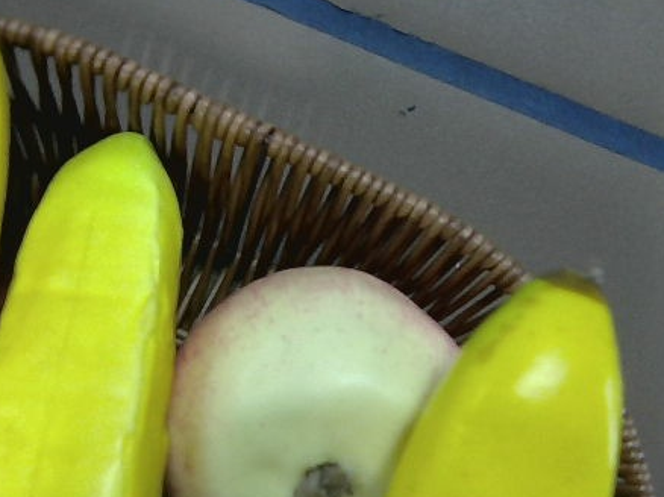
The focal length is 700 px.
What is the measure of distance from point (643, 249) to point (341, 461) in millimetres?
135

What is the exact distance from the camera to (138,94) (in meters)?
0.181

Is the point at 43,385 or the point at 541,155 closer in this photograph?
the point at 43,385

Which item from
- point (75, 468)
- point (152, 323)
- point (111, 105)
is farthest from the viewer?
point (111, 105)

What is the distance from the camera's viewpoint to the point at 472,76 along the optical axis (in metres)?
0.224

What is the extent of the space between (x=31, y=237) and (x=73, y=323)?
0.084ft

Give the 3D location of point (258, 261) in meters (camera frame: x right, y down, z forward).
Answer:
(-0.022, 0.004, 0.209)

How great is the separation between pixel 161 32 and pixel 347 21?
59 mm

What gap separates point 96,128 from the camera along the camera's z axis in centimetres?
19.2

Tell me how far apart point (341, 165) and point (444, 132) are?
5.7 centimetres

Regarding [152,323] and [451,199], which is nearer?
[152,323]

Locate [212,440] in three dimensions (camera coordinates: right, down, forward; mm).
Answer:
(-25, 40, 144)

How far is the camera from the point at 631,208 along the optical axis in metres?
0.225

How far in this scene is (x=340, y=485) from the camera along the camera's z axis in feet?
0.475

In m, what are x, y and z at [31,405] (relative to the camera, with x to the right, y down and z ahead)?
(-0.056, 0.029, 0.131)

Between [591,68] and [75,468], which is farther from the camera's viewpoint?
[591,68]

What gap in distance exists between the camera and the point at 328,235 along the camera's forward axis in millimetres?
196

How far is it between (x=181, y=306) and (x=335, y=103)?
80 mm

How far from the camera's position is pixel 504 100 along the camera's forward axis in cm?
22.4

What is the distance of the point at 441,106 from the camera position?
0.224m

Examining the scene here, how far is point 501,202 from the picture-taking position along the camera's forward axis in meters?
0.224

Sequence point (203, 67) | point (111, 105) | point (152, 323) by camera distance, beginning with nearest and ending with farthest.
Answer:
point (152, 323), point (111, 105), point (203, 67)

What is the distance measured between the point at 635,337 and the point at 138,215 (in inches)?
6.34
